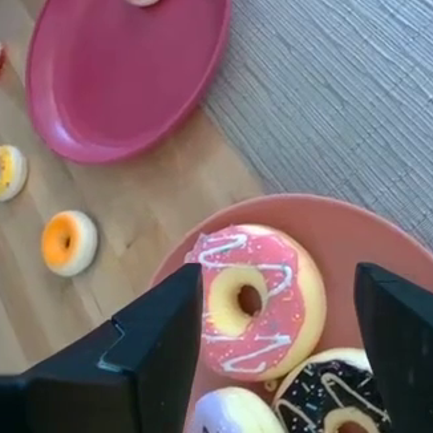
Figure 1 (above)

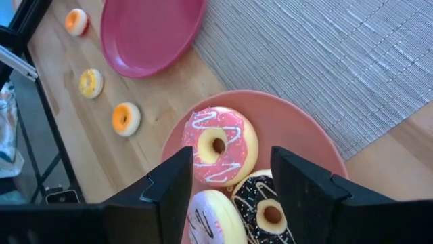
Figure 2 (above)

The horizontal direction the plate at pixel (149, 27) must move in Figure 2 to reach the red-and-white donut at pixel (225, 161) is right.
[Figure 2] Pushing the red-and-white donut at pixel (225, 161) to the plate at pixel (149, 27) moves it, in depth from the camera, farther
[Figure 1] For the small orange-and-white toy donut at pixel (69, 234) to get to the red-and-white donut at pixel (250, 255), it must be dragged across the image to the right.
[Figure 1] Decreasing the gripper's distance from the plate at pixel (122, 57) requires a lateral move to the left.
